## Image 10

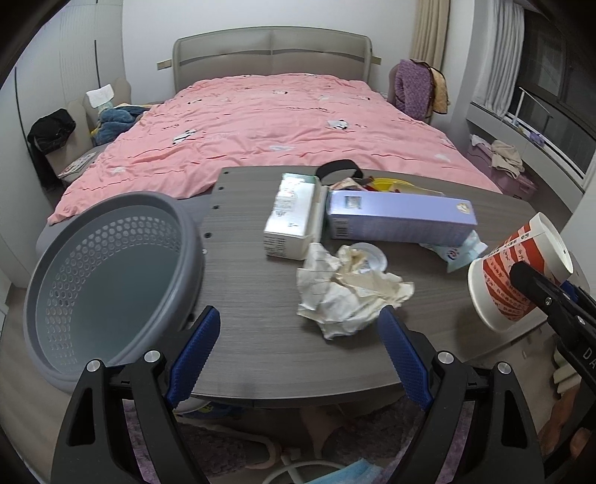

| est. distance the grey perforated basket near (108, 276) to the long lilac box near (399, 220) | 42 cm |
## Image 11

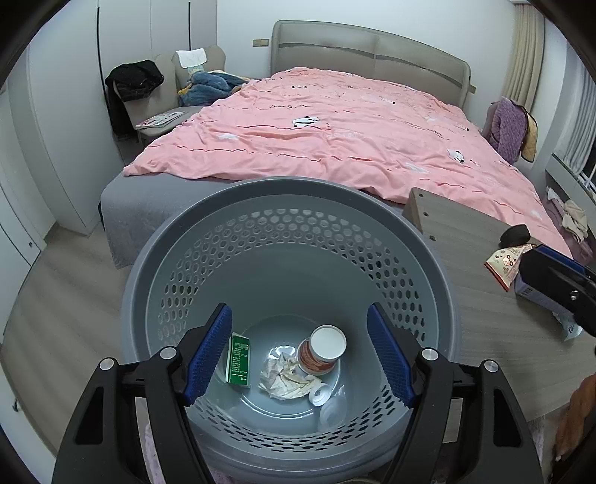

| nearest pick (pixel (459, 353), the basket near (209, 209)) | Pixel (459, 353) |
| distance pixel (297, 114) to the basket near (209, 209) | 71 cm |
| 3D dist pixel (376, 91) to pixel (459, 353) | 178 cm |
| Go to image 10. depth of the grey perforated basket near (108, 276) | 28 cm |
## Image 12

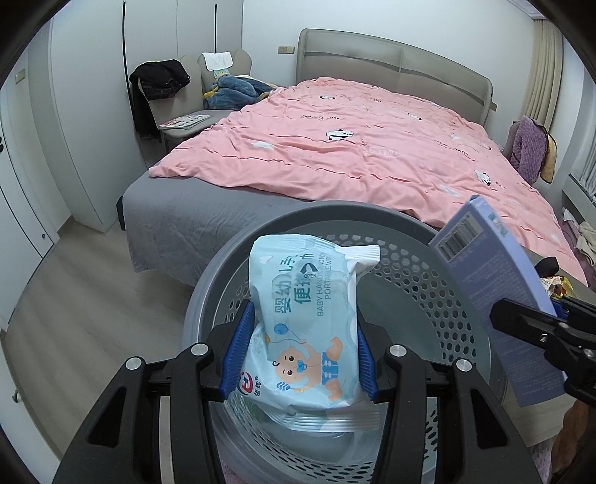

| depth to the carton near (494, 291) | 9 cm |
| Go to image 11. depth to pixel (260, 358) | 34 cm |
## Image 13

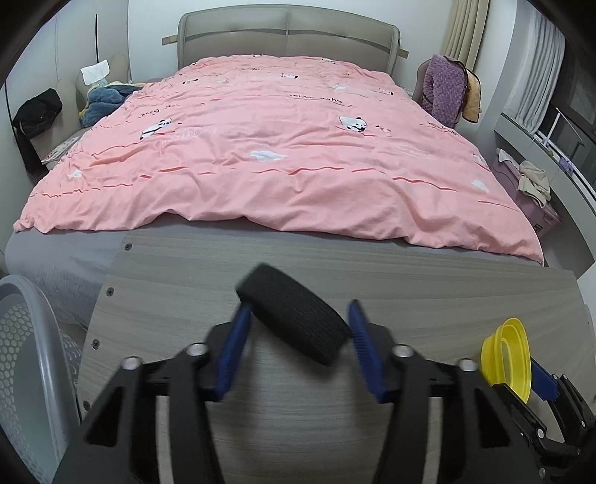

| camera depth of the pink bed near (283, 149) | 44 cm |
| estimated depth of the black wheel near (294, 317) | 10 cm |
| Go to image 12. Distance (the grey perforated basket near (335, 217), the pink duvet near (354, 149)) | 48 cm |
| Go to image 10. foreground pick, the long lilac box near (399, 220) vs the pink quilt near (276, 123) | The long lilac box |
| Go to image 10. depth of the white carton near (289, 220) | 21 cm |
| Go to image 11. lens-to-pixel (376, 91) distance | 130 cm |
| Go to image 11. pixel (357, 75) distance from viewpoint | 153 cm |
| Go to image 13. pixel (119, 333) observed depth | 11 cm |
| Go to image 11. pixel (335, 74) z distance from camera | 145 cm |
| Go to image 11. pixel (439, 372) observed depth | 6 cm |
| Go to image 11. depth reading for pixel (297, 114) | 73 cm |
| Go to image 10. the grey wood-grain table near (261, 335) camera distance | 17 cm |
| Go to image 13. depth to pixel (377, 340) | 8 cm |
